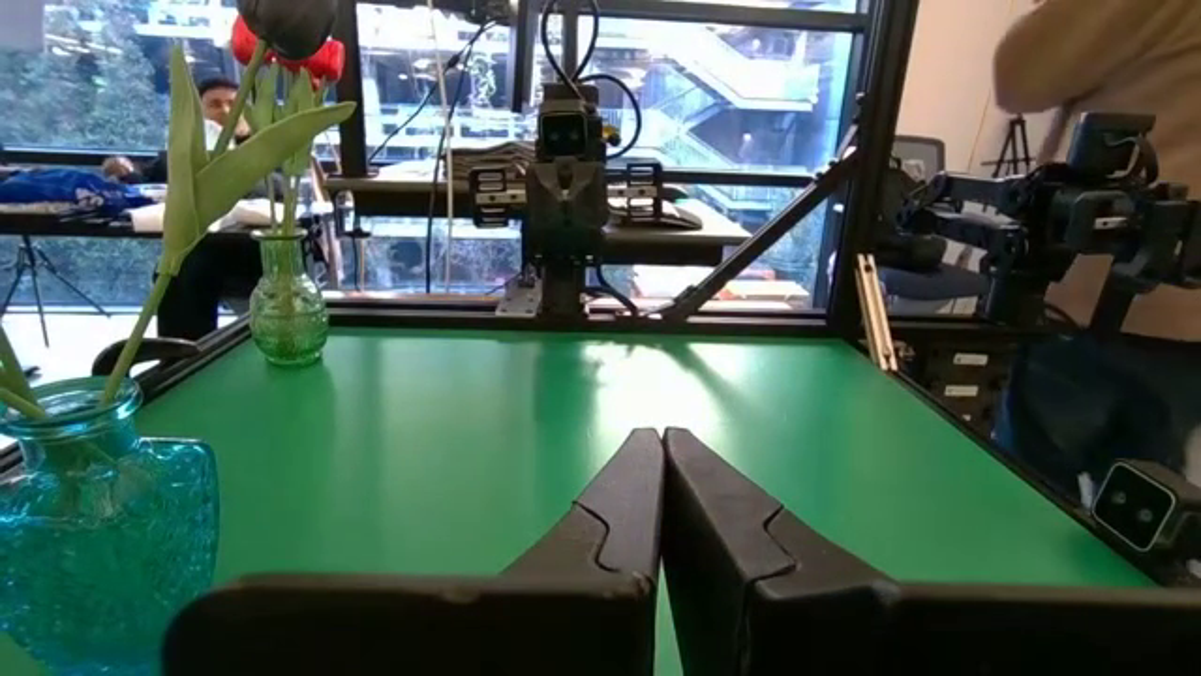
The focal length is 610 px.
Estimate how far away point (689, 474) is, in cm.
8.3
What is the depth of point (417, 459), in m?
0.464
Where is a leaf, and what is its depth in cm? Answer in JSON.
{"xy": [184, 134], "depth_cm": 25.3}
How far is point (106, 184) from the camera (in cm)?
202.2
